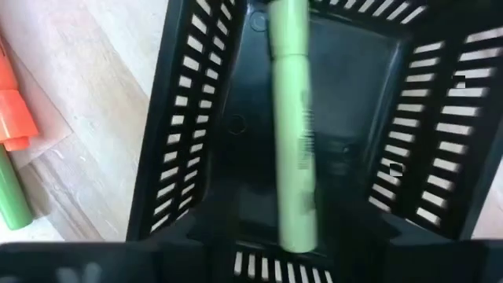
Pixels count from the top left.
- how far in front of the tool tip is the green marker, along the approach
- roughly 22mm
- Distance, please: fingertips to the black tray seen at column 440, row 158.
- roughly 66mm
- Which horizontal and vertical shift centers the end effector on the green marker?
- right: 8mm and up: 17mm
